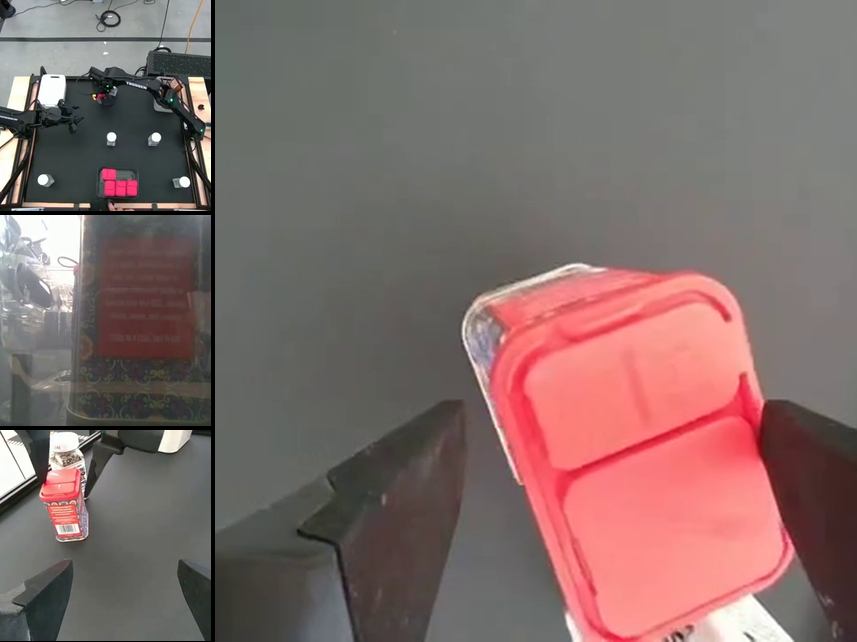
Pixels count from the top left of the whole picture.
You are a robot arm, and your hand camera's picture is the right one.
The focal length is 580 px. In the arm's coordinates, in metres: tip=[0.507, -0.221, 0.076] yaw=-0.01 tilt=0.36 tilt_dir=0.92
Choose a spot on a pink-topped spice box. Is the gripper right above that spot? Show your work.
Pink-topped spice box: pixel (635, 446)
Where the gripper would land: (612, 422)
Gap right in the image ~ 0.002 m
Gap up in the image ~ -0.002 m
Image right, in the arm's axes = (cos(yaw), sin(yaw)) = (cos(-0.01), sin(-0.01)) = (1.000, -0.010)
Image up, in the arm's axes = (-sin(yaw), cos(yaw)) = (0.010, 1.000)
Move = gap right * image right + gap up * image up = 0.002 * (1.000, -0.010) + (-0.002) * (0.010, 1.000) = (0.002, -0.002) m
Goal = tip + move = (0.507, -0.221) + (0.002, -0.002) = (0.509, -0.223) m
Distance to move = sqrt(0.002**2 + (-0.002)**2) = 0.003 m
Lined up (within 0.02 m)? 0.003 < 0.02, so yes
